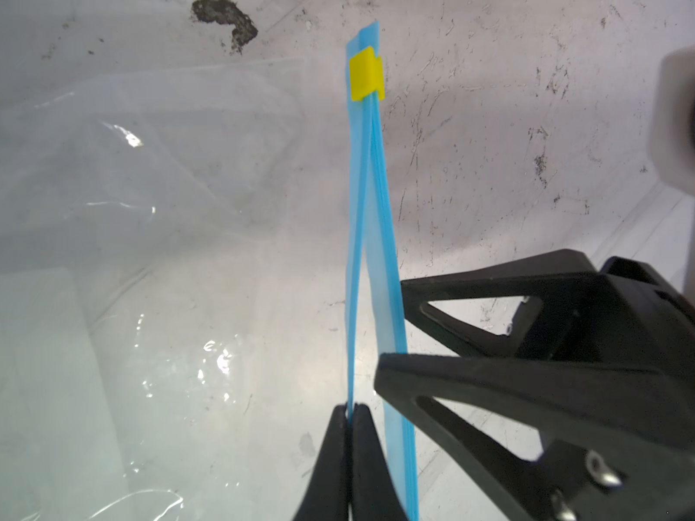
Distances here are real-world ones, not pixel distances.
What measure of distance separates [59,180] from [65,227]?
0.068 ft

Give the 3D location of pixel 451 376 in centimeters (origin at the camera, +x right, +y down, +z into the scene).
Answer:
(3.2, 3.4, 9.1)

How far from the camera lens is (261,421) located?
0.188 metres

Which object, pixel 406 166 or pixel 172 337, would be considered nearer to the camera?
pixel 172 337

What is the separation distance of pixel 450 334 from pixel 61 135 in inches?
8.03

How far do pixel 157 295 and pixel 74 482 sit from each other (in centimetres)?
9.9

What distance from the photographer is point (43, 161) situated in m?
0.139

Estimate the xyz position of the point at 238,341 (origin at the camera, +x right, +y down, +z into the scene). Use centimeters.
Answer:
(-6.5, 4.6, 17.8)

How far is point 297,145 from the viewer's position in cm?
17.7

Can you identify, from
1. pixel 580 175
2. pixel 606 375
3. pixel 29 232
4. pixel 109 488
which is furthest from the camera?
pixel 580 175

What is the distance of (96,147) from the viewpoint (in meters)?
0.145

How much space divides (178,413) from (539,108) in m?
0.336

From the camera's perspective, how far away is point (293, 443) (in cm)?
19.7

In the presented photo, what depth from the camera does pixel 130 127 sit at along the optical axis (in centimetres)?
14.9

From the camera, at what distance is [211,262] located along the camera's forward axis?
16.8 centimetres

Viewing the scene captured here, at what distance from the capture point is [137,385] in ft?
0.531
